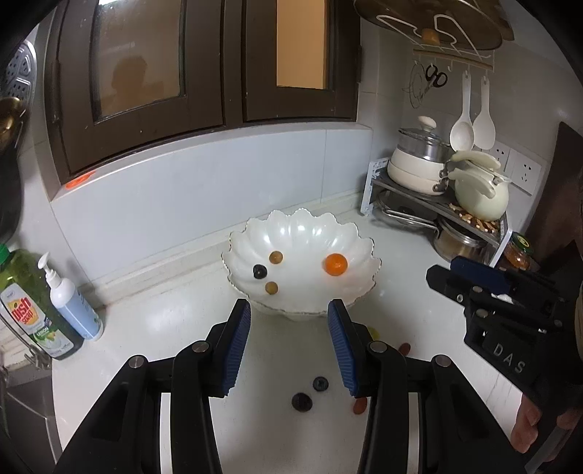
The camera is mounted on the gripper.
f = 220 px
Please tell me the depth of the dark berry at pixel (301, 401) as seen from the camera. (in centimeters) Spell it out. Answer: twenty-four centimetres
So how far away from us is the orange fruit at pixel (335, 264) in this picture? (in centimeters) Spell it out. Answer: forty-two centimetres
what is distance between the dark berry at pixel (301, 401) and the surface at (204, 314)
(in centimeters) Spell it out. Answer: twenty-three centimetres
i need the depth for the white scalloped bowl at pixel (310, 233)
(in centimeters) Spell it out. Answer: fifty-one centimetres
Which of these is closer to the viewer: the surface at (204, 314) or the surface at (426, 131)? Answer: the surface at (204, 314)
How far off is the surface at (422, 289) from whoever took this picture? (in centimeters) Spell it out. Answer: forty-one centimetres
